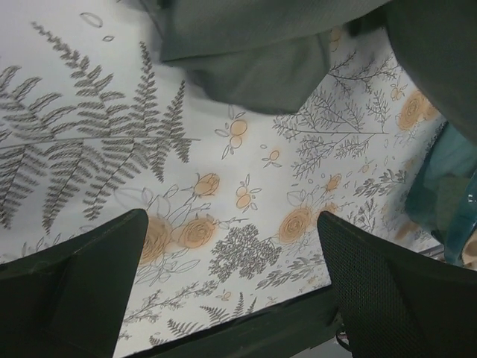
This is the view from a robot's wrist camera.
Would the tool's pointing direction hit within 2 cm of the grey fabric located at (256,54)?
no
